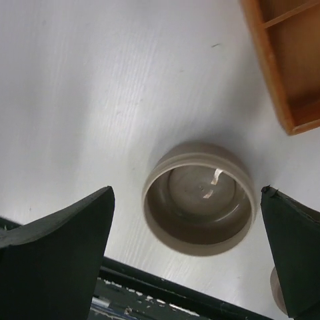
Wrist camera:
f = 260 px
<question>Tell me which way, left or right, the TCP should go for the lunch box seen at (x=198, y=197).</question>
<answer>right</answer>
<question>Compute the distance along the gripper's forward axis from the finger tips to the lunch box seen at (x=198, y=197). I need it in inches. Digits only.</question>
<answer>3.0</answer>
